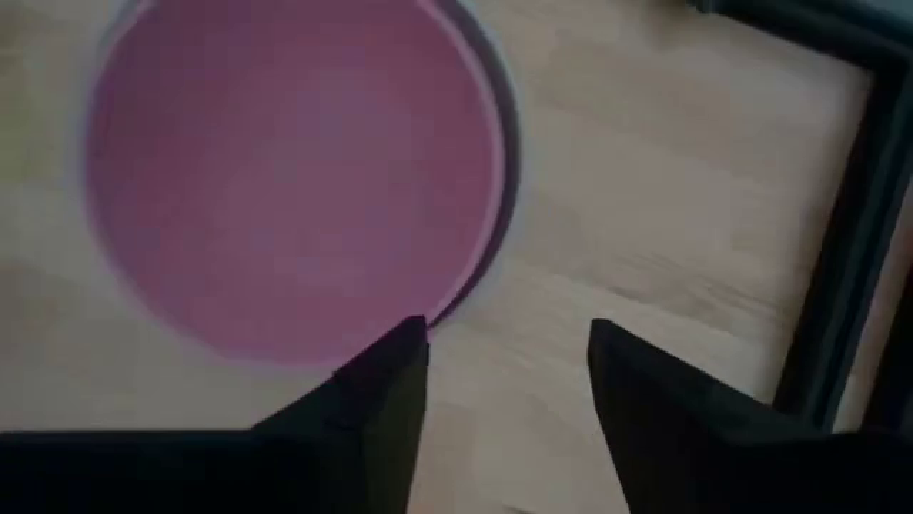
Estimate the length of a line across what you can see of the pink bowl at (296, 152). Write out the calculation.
True size: about 16.1 cm
Edges: (86, 182), (504, 182)
Size in the image = 504 - 86 = 418 px
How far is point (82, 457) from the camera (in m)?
0.036
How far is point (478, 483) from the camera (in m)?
0.263
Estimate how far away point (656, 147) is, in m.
0.268
